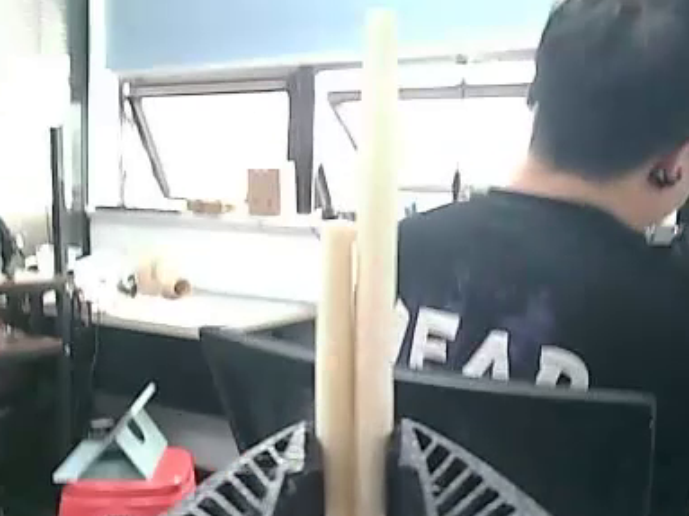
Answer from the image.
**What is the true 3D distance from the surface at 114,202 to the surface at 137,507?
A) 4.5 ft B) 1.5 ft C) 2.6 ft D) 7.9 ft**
A) 4.5 ft

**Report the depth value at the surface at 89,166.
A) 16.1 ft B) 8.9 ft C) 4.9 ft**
B) 8.9 ft

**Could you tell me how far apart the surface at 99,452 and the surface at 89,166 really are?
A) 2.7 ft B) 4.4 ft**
B) 4.4 ft

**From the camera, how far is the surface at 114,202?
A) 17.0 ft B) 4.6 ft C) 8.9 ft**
C) 8.9 ft

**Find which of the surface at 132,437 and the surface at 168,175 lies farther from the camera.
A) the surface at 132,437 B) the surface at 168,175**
B) the surface at 168,175

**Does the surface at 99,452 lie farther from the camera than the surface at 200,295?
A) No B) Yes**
A) No

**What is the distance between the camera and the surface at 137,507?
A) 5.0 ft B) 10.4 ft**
A) 5.0 ft

